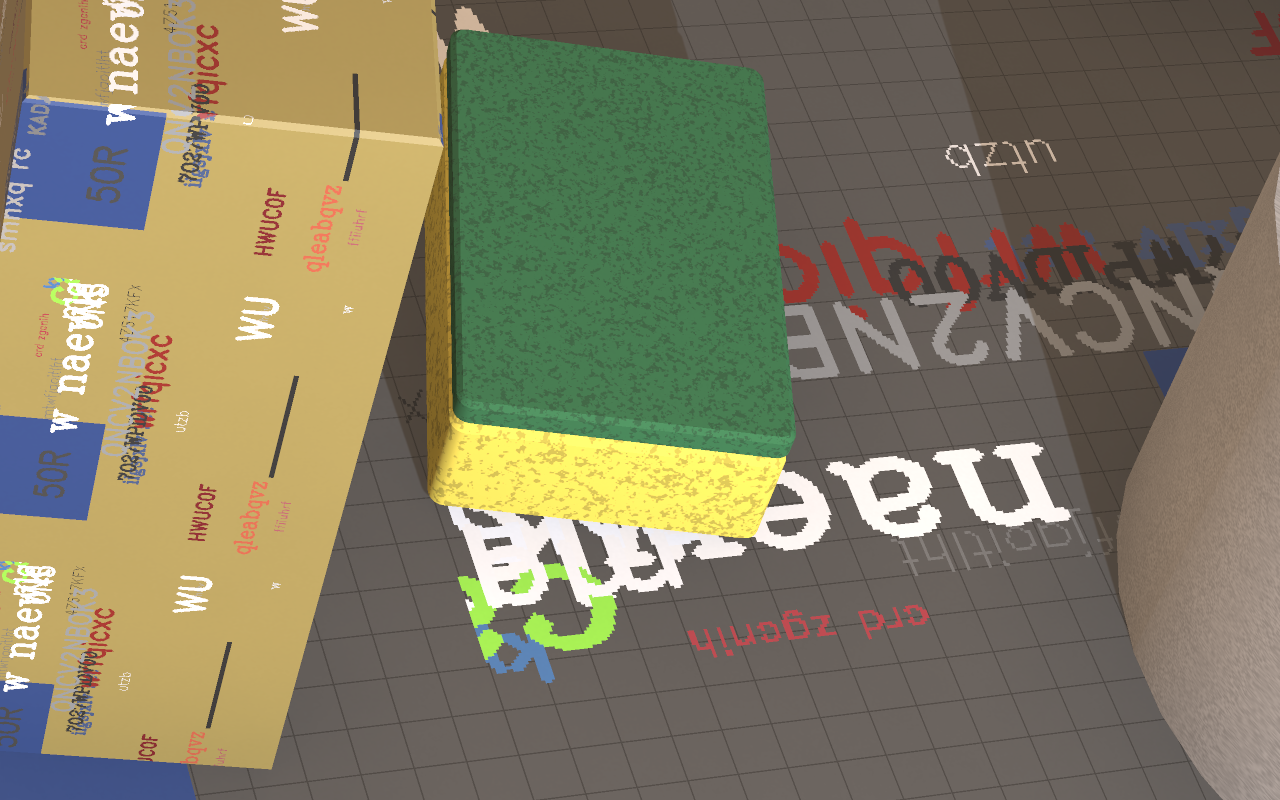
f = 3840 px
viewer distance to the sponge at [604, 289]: 28.2 in
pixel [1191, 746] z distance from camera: 28.1 in
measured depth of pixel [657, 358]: 27.9 in
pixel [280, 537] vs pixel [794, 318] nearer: pixel [280, 537]
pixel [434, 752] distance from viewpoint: 26.7 in
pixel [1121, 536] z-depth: 29.3 in
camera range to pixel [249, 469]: 23.7 in
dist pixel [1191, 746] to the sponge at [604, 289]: 5.5 in
